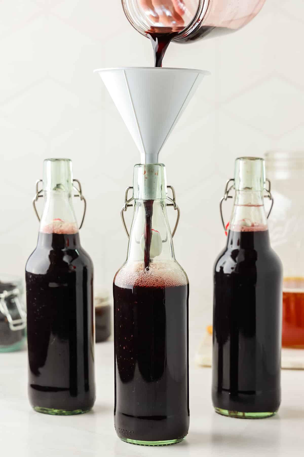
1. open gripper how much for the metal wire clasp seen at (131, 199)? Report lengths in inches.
2.1 inches
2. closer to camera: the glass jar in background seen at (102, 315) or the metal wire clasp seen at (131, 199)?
The metal wire clasp
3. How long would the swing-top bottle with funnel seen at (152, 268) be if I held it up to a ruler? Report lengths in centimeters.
33.9 centimeters
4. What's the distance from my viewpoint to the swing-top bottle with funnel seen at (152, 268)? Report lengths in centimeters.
79.1 centimeters
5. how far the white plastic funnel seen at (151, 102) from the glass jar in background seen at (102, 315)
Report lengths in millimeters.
431 millimeters
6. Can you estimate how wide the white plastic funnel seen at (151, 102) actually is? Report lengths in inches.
3.4 inches
